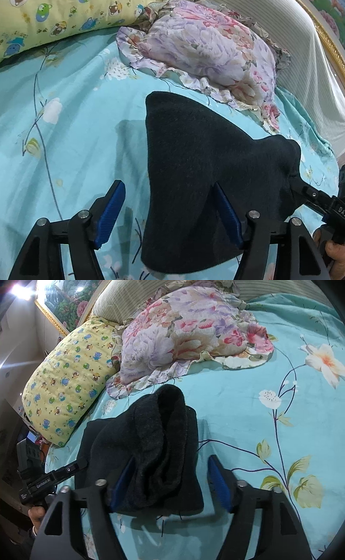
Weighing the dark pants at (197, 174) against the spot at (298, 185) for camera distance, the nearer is the dark pants at (197, 174).
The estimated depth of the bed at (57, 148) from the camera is 126 millimeters.
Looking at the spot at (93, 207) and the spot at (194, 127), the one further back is the spot at (194, 127).
